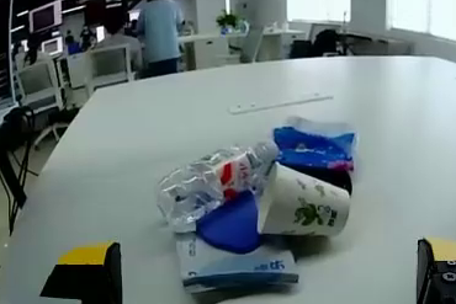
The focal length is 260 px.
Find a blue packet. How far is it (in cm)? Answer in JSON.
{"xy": [314, 148], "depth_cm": 39.9}
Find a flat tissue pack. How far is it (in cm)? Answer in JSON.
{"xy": [237, 266], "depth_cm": 22.5}
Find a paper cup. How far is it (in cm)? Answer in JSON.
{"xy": [305, 204], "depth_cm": 23.5}
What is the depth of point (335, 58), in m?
1.328
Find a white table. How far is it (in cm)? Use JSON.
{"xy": [420, 139], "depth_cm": 46.4}
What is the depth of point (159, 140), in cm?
49.4
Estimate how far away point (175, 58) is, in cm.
262.0
